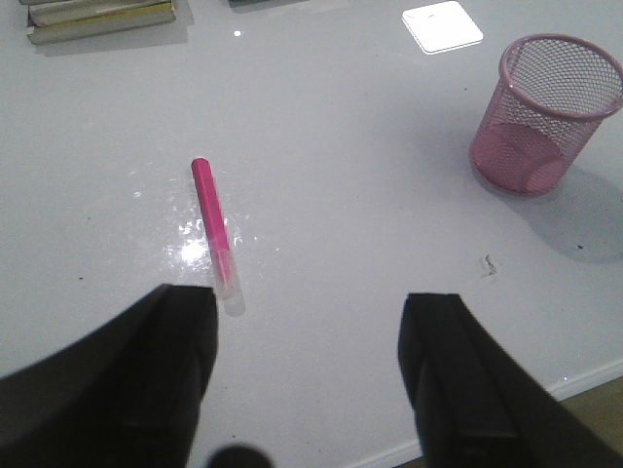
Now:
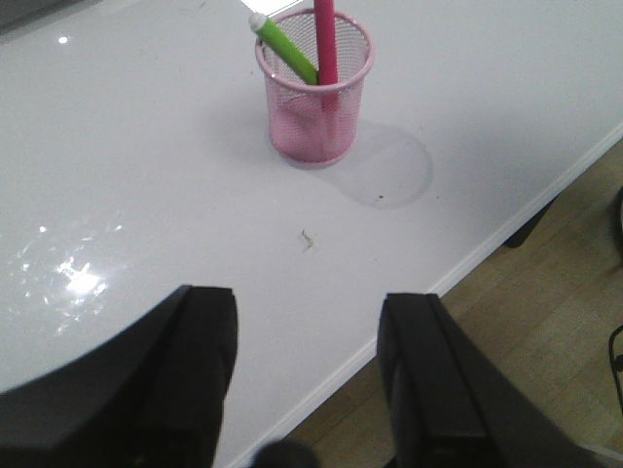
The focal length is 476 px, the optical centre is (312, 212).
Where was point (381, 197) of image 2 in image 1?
[579, 247]
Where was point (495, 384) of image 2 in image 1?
on the gripper
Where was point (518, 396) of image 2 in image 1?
on the gripper
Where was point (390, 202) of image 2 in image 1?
[589, 255]
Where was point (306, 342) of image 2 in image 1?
hidden
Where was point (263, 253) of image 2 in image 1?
[439, 265]
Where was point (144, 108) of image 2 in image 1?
[351, 98]
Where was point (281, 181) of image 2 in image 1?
[472, 200]
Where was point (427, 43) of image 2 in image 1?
out of view
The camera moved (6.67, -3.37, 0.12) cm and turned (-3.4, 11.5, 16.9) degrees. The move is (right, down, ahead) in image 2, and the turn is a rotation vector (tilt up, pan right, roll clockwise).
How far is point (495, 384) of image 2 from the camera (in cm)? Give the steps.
In image 1: it moves with the camera, so can't triangulate
Depth by eye ~ 8.2 cm
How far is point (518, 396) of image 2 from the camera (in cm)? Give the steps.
In image 1: it moves with the camera, so can't triangulate
Depth by eye ~ 8.0 cm
